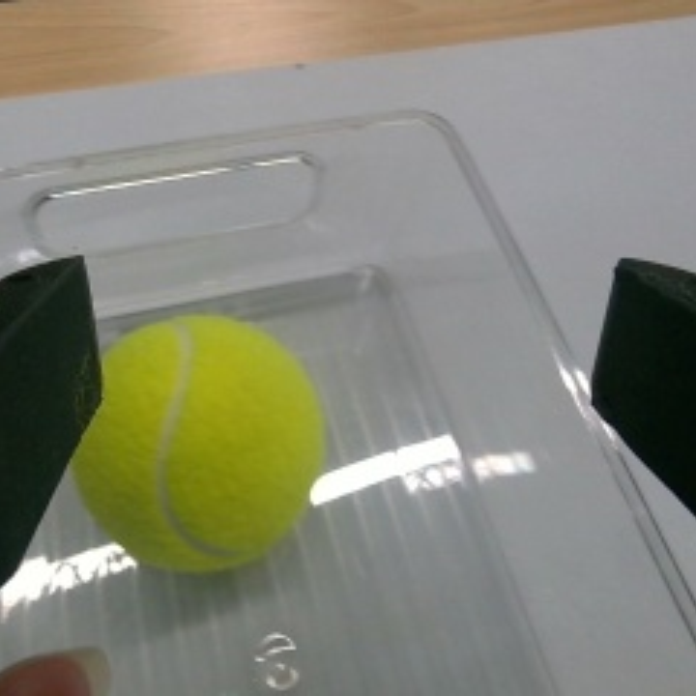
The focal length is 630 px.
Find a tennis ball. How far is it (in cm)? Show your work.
Location: (198, 456)
Endpoints: (165, 566), (239, 322)
Size in the image = √((239 - 165)² + (566 - 322)²) = 255 px
Actual size ≈ 6.4 cm
Depth = focal length · actual size / size in the image = 630 · 6.4 / 255 = 15.8 cm
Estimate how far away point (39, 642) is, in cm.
17.4
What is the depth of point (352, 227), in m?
0.25
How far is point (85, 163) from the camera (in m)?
0.17
